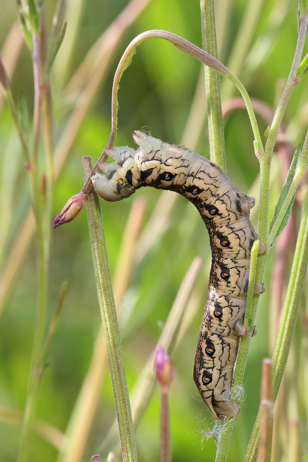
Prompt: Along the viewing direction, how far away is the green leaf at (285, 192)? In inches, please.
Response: Its depth is about 4.8 inches.

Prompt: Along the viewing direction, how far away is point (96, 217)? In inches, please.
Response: Its depth is about 4.7 inches.

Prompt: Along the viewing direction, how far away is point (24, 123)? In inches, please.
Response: Its depth is about 6.1 inches.

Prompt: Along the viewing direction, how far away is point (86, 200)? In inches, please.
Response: Its depth is about 4.9 inches.

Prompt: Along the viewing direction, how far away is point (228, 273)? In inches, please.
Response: Its depth is about 6.1 inches.

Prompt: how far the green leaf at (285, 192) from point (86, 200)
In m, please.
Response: My estimate is 0.033 meters.

